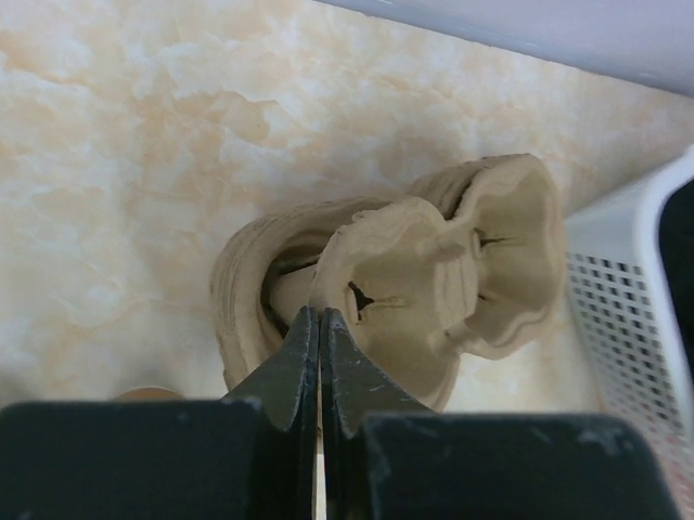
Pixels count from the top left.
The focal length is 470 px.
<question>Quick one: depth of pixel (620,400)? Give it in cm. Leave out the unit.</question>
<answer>38.1</answer>
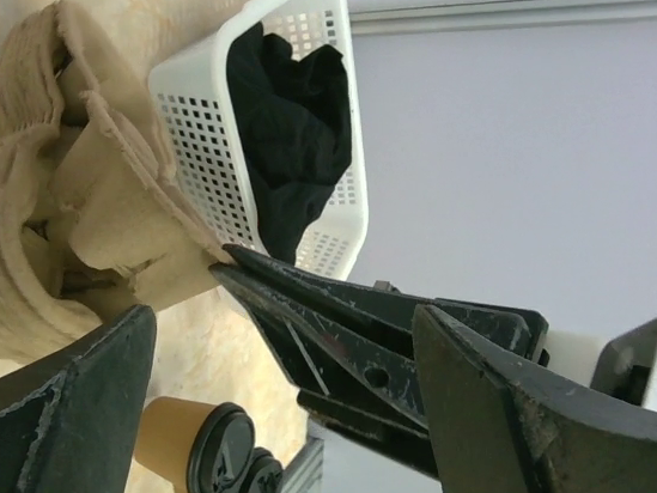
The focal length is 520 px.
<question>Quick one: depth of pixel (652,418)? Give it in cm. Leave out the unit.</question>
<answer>7.4</answer>
